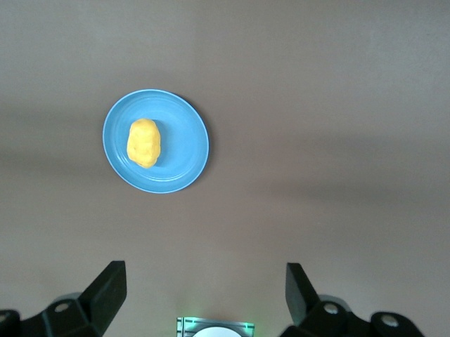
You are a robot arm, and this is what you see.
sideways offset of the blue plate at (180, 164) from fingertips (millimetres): left by 76
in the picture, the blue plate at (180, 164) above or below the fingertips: above
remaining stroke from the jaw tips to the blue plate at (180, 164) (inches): 15
